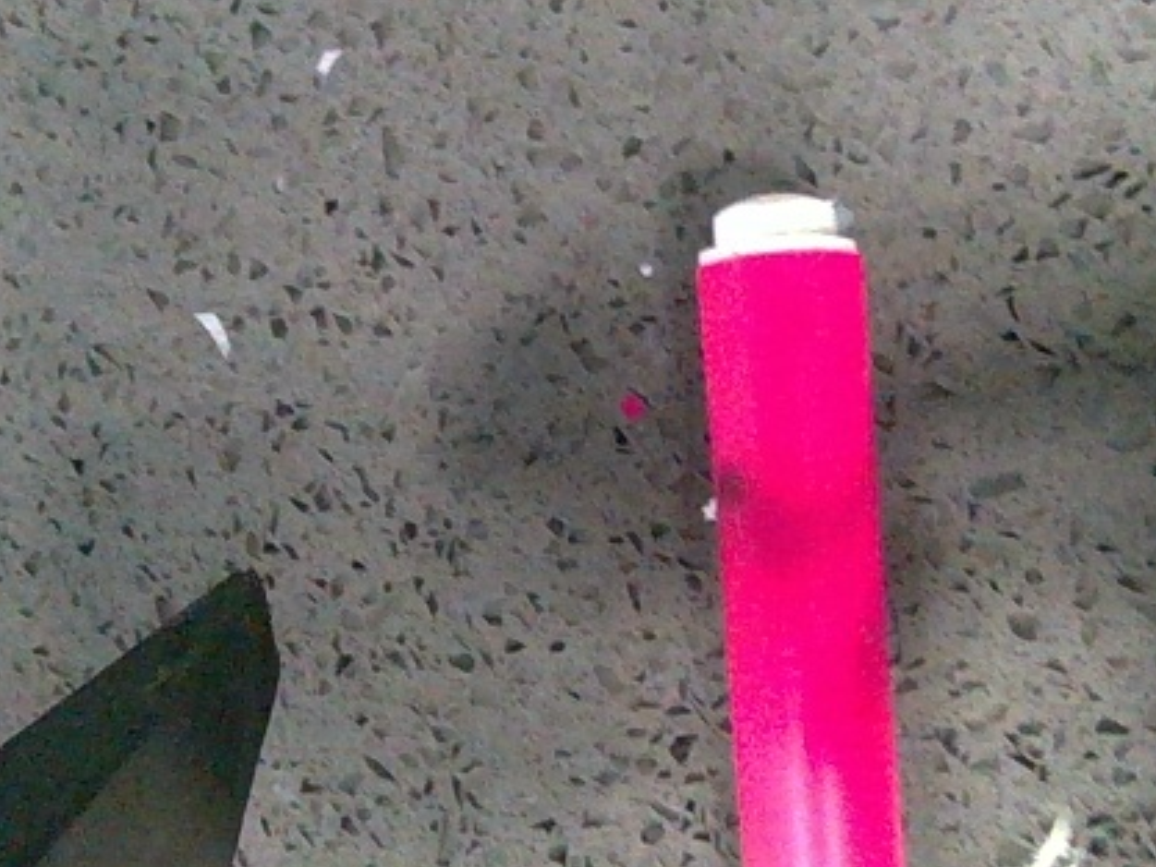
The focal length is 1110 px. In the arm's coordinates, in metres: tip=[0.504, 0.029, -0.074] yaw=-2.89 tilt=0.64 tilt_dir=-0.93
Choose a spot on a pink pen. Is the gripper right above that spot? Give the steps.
Pink pen: at (785, 300)
Going straight down, the gripper lands at: (709, 604)
Offset right in the image ≈ 0.007 m
Offset up in the image ≈ 0.028 m
Image right, in the arm's axes = (cos(yaw), sin(yaw)) = (cos(-2.89), sin(-2.89)) = (-0.969, -0.249)
Image up, in the arm's axes = (-sin(yaw), cos(yaw)) = (0.249, -0.969)
Move = offset right · image right + offset up · image up = 0.007 · (-0.969, -0.249) + 0.028 · (0.249, -0.969) = (0.000, -0.029) m
New position = tip + move = (0.504, 0.029) + (0.000, -0.029) = (0.504, 0.000) m
Length of the move = √(0.000² + (-0.029)²) = 0.029 m
Lined up (within 0.02 m)? 0.029 ≥ 0.02, so no
